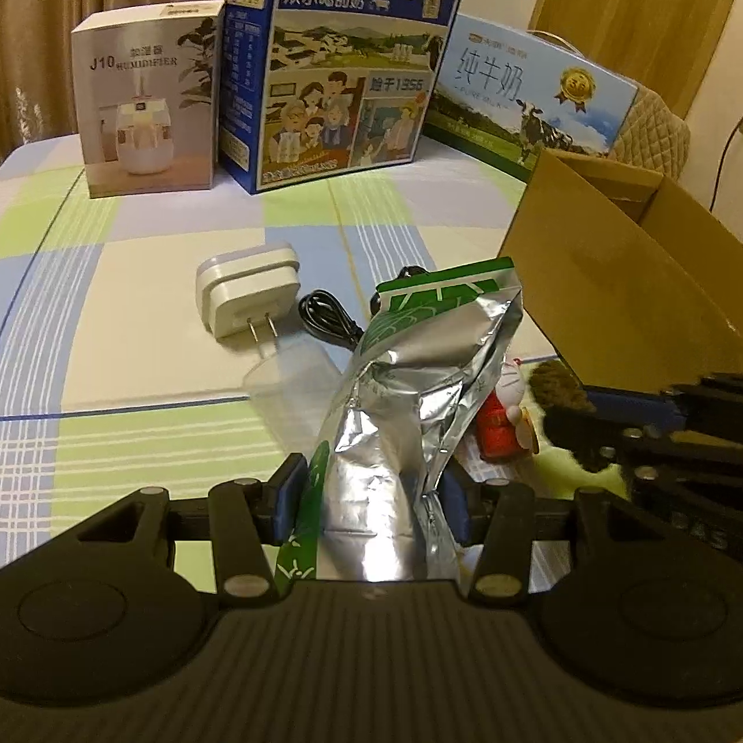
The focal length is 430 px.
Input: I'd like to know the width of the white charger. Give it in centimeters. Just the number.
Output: 6.2
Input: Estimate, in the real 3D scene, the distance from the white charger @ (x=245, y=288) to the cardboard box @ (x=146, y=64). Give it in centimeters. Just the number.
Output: 23.9
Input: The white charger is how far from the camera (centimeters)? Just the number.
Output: 23.5
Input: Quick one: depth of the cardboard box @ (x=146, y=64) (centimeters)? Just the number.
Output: 26.1
